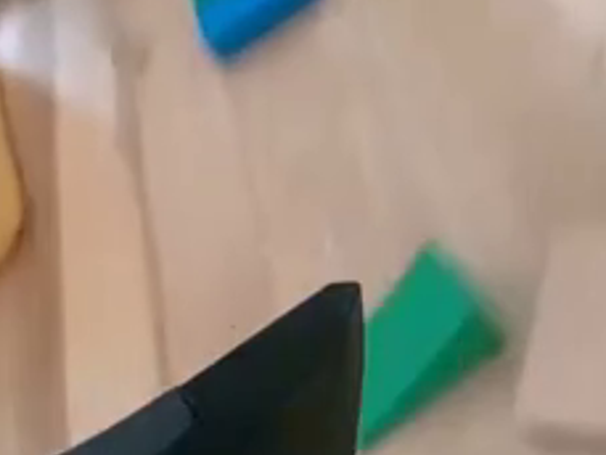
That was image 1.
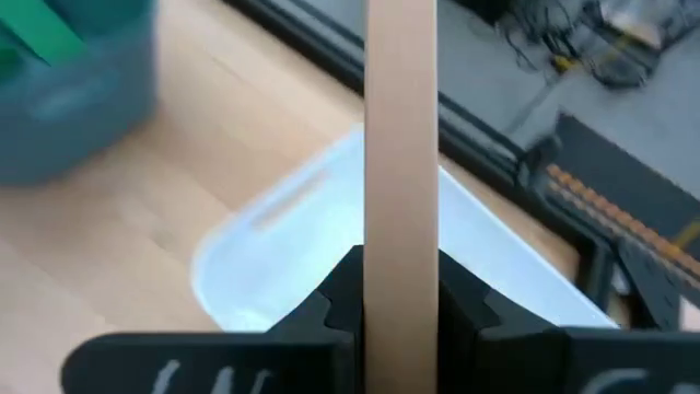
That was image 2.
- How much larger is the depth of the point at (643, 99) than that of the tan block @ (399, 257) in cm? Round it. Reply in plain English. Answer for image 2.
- Something like 199 cm.
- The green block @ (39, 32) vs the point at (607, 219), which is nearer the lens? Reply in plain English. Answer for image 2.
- The green block @ (39, 32) is closest.
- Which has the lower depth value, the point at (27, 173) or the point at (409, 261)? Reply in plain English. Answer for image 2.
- The point at (409, 261) is nearer the lens.
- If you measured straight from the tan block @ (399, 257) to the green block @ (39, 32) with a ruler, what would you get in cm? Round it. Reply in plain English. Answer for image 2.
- 32 cm
